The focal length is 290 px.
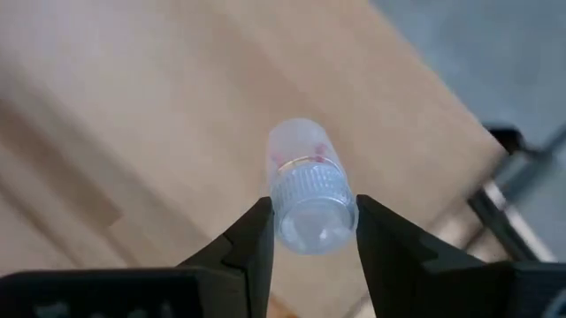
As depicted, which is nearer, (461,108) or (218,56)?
(218,56)

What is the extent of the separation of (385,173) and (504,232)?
266 millimetres

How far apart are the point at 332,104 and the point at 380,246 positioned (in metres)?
0.130

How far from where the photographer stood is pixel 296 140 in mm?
124

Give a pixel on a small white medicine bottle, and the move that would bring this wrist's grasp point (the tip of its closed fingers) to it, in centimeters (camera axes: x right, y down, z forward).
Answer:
(302,168), offset (-0.5, -1.5, -0.4)

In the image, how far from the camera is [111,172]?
32.9 cm

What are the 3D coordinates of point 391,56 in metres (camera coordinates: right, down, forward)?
(0.069, -0.068, 0.189)

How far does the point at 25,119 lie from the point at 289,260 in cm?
33.7

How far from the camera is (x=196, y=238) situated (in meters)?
0.341

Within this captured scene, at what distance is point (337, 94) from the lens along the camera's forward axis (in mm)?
191

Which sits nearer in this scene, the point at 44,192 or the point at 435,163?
the point at 435,163

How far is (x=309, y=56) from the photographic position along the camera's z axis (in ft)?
0.610

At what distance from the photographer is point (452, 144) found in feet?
0.678

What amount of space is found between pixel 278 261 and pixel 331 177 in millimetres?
131

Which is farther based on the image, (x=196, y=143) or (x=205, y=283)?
(x=196, y=143)

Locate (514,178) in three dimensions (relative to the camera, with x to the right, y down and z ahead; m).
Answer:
(0.290, 0.026, 0.361)

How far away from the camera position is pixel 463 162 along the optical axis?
0.686 ft

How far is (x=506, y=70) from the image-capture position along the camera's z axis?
2.127 feet
